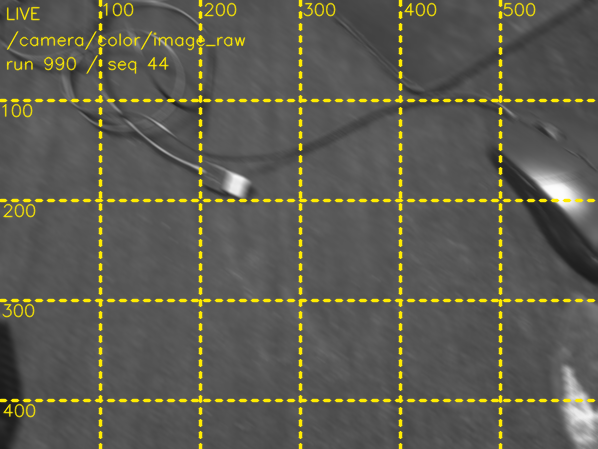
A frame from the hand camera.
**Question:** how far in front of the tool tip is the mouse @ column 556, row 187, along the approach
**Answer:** 20.8 centimeters

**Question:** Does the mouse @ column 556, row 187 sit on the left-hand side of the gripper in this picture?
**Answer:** no

